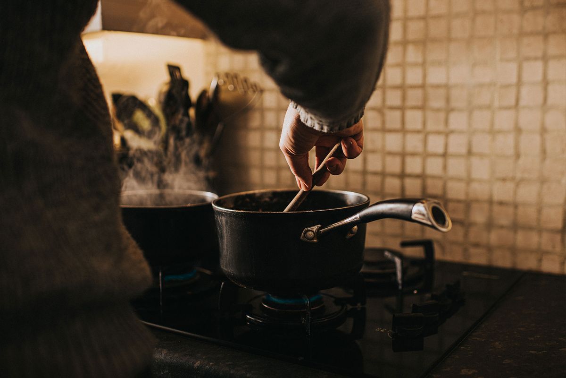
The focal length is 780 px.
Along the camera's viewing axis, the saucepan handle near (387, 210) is 88 cm out.
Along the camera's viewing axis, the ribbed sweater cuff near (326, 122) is 78 cm out.
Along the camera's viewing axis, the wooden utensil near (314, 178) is 101 cm out.
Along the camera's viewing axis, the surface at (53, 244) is 67 cm out.
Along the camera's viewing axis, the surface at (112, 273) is 70 cm out.
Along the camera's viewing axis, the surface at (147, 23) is 130 cm out.
